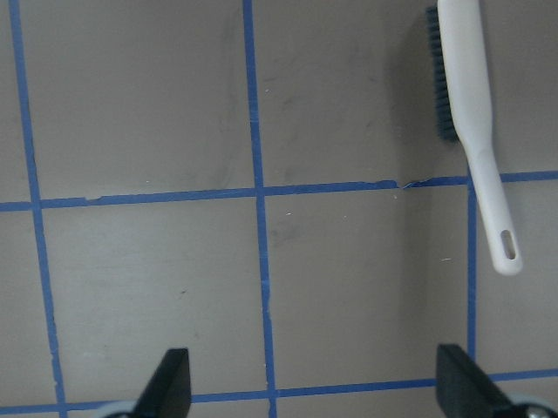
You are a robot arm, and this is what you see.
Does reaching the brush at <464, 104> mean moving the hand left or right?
Right
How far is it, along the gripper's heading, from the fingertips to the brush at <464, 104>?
23.9 cm
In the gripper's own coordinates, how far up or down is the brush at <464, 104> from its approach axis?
Up 13.7 cm
